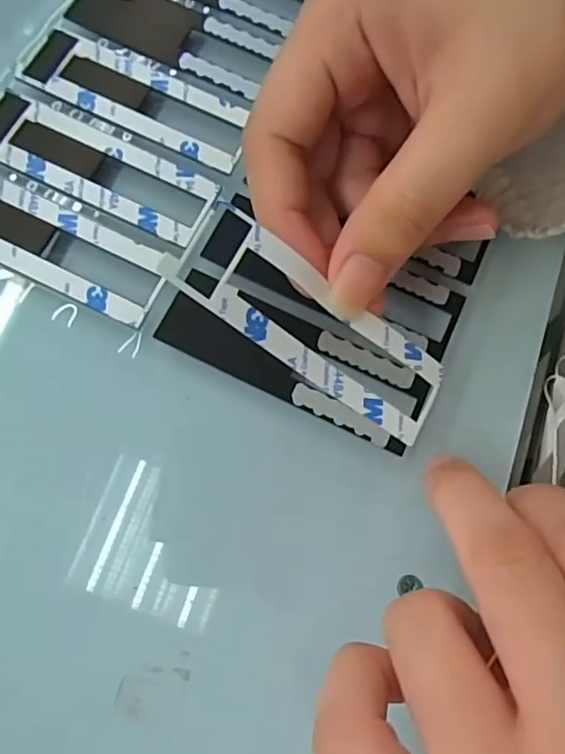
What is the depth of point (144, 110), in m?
0.206
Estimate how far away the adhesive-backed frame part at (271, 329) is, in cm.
16.0
